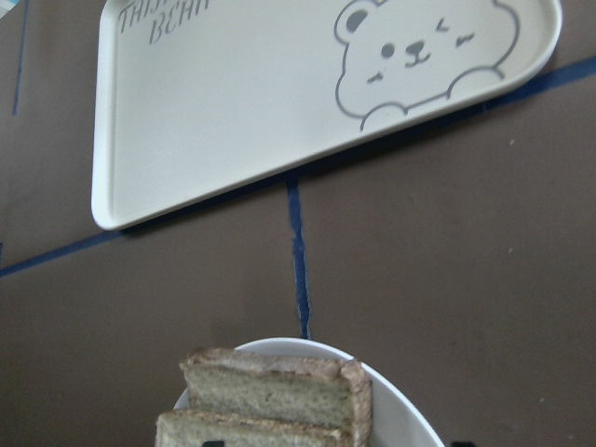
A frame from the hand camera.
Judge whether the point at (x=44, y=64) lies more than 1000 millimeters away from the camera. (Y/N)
N.

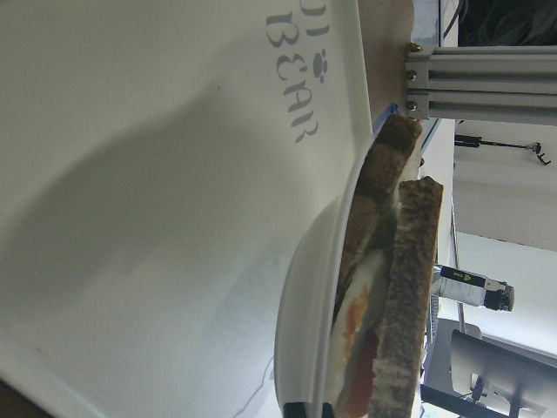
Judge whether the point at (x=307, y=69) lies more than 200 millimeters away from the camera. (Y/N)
Y.

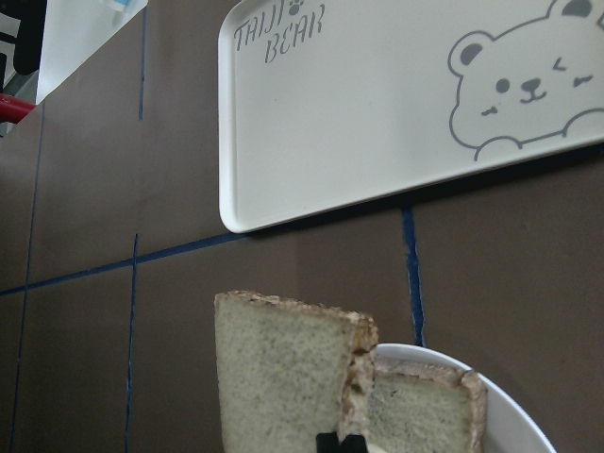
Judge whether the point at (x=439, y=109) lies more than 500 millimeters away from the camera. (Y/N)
N.

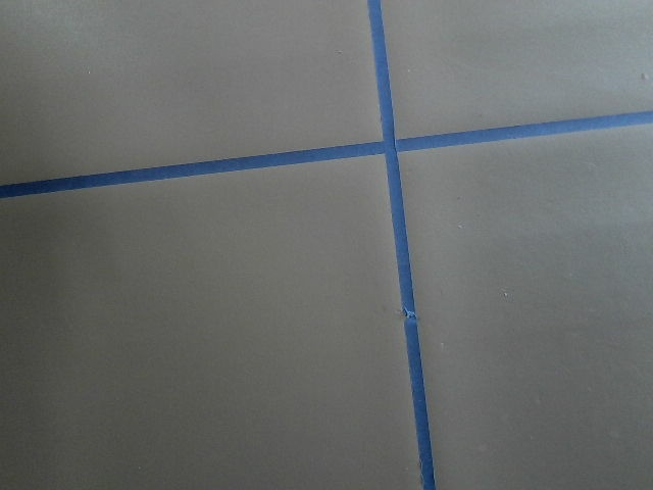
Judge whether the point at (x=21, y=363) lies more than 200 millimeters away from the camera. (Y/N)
Y.

